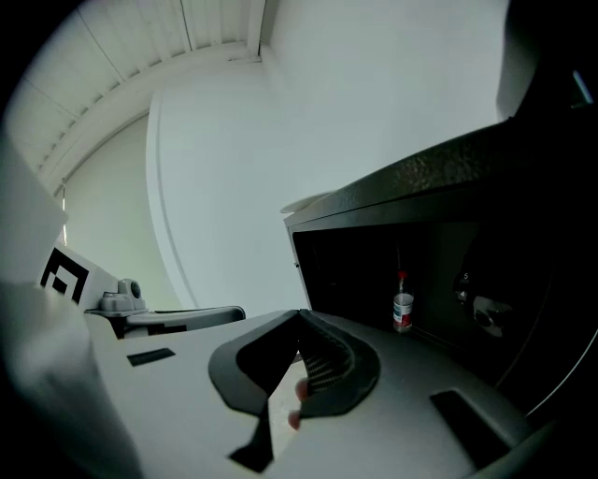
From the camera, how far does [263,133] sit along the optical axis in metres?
0.774

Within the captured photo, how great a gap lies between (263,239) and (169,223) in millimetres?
612

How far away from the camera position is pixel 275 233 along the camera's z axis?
83.7cm

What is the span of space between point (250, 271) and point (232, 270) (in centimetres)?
11.3

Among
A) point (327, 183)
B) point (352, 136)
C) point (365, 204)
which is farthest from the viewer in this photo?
point (327, 183)

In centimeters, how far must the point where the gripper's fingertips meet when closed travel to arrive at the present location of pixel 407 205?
10.6

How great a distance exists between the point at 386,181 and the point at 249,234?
0.808m

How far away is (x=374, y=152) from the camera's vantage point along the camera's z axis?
380mm

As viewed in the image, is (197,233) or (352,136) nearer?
(352,136)

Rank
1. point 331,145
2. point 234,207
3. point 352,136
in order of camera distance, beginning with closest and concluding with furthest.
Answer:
point 352,136
point 331,145
point 234,207

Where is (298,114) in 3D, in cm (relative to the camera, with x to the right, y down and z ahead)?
(-0.2, -73.6, 65.8)

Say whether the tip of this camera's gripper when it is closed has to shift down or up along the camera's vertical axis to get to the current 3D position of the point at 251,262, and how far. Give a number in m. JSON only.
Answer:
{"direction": "down", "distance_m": 0.072}

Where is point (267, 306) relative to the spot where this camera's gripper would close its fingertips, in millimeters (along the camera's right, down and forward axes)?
(-194, 365, 745)

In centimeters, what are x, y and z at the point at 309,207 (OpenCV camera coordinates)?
(1.4, -4.3, 17.3)

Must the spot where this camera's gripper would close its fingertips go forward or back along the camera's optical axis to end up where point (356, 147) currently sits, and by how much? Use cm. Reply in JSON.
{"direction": "forward", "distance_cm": 32.8}

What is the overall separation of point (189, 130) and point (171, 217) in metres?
0.602

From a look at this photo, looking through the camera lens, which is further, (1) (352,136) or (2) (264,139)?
(2) (264,139)

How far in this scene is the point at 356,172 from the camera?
1.580ft

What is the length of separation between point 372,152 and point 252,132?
0.775m

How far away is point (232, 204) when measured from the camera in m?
0.769

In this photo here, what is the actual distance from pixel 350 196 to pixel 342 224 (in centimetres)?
2.9

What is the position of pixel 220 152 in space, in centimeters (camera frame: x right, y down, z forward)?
(-48.9, -55.6, 72.6)

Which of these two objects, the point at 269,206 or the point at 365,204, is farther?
the point at 269,206

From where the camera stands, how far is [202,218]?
2.410ft

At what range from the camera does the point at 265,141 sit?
782 millimetres

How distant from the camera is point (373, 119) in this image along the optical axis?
0.328m

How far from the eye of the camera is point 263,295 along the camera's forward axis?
0.842m
